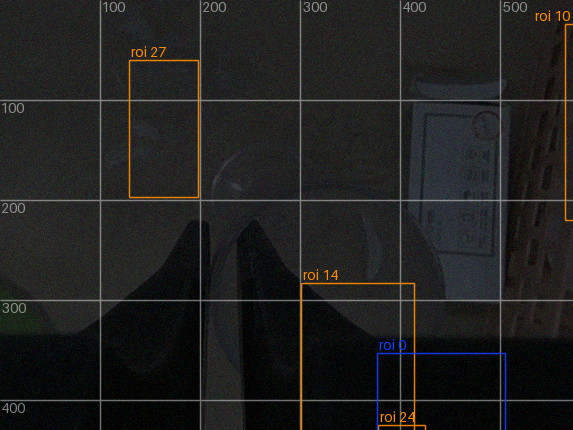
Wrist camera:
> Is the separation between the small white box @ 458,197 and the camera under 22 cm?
no
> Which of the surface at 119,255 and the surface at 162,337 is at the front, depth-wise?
the surface at 162,337
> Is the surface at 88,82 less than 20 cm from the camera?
no
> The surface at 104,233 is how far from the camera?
37.3 cm
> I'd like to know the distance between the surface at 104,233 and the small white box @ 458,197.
21.9 cm
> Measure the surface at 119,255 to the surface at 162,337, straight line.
31.0 cm
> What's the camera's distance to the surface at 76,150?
37.5 cm
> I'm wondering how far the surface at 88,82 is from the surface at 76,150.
4.7 cm
